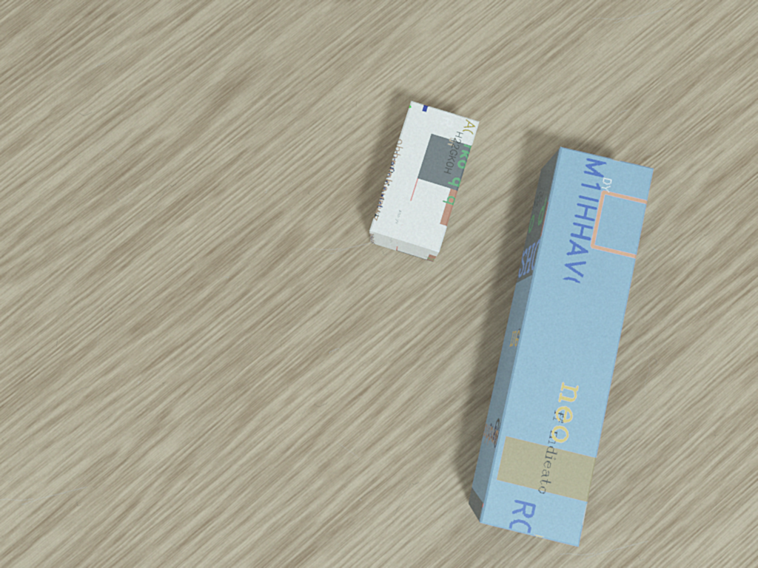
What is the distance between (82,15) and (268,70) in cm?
10.5

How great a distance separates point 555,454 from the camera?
28.9cm

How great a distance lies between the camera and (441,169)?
0.308 meters

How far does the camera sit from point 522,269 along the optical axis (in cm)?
32.8

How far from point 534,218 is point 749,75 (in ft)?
0.473

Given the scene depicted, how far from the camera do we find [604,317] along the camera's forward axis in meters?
0.296

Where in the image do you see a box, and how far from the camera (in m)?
(423, 181), 0.307 m

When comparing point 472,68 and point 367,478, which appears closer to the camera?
point 367,478

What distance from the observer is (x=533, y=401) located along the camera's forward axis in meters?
0.291

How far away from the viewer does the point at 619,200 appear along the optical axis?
0.302m

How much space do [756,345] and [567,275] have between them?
11.7 cm

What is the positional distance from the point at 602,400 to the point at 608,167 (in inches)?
4.20

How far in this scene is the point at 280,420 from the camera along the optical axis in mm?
329

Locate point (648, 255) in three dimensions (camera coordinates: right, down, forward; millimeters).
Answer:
(139, -15, 338)

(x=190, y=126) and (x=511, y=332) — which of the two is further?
(x=190, y=126)

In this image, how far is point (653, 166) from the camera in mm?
343

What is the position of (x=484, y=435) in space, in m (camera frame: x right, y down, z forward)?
(0.052, 0.075, 0.323)

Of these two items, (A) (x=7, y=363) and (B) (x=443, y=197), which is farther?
(A) (x=7, y=363)
